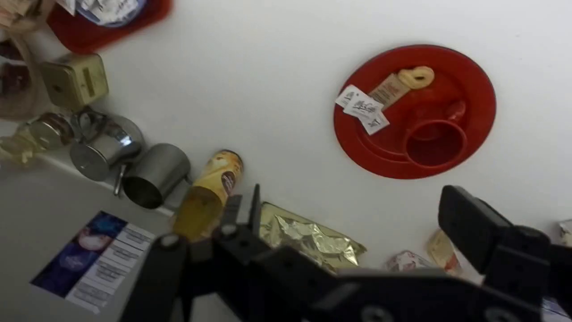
Tell me the distance from the viewpoint to point (503, 119). Use cm. Use a full sentence. The range from the camera to point (503, 119) is 54.9 centimeters.
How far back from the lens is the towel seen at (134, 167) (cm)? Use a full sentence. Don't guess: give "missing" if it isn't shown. missing
Does the cup seen at (435, 144) sit beyond the 100 centimeters mark from the camera? Don't guess: give "missing" if it isn't shown. No.
